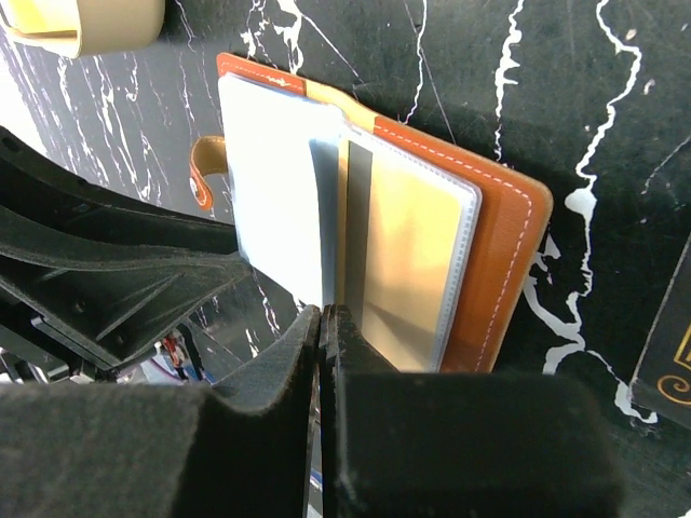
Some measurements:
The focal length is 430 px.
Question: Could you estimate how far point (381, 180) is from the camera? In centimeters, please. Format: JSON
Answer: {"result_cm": 13.4}

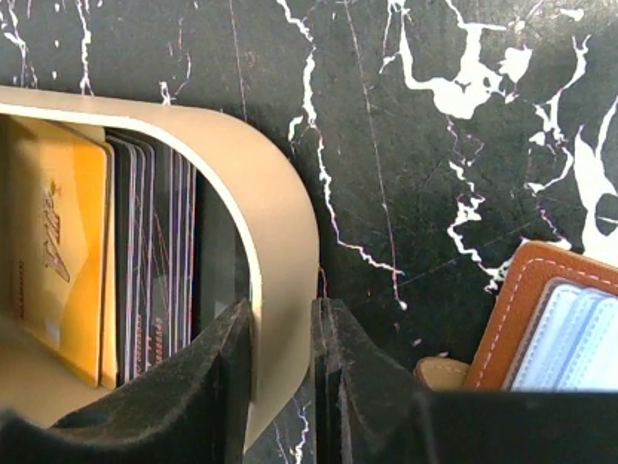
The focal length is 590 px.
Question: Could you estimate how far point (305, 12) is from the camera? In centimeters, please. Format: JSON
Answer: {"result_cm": 15.6}

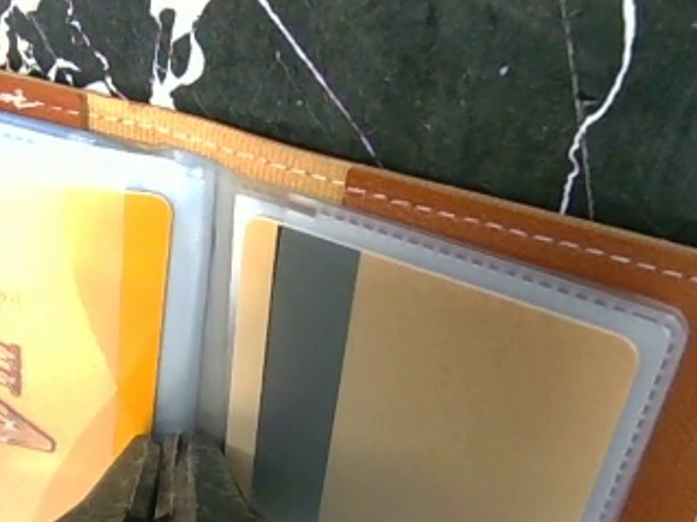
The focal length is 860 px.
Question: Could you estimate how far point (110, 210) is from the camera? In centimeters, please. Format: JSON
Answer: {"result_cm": 12.5}

